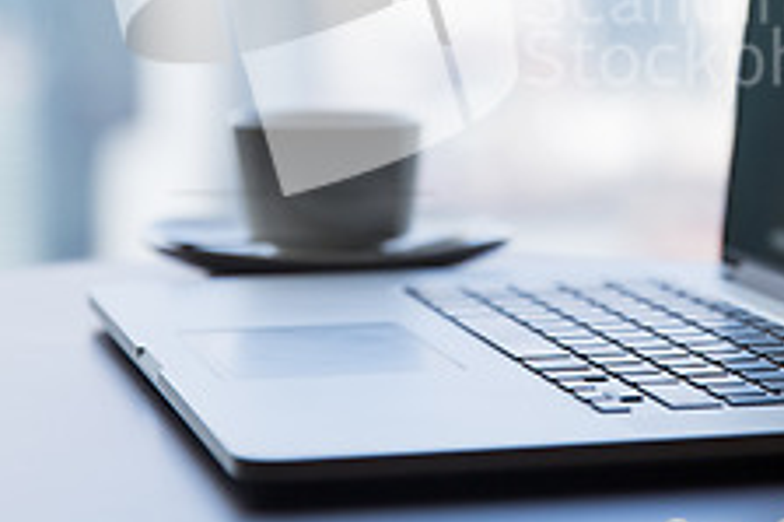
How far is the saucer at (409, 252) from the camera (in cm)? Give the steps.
Edge pixels: (151, 246), (504, 246)
Physical size ≈ 19.7 cm
Size in the image = 504 − 151 = 353 px
Focal length ≈ 1940 px
Depth = focal length × physical size ÷ size in the image = 1940 × 19.7 ÷ 353 = 108.3 cm
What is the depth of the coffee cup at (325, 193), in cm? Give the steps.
Edge pixels: (239, 178), (418, 178)
Physical size ≈ 10.2 cm
Size in the image = 418 − 239 = 179 px
Depth = focal length × physical size ÷ size in the image = 1940 × 10.2 ÷ 179 = 110.5 cm
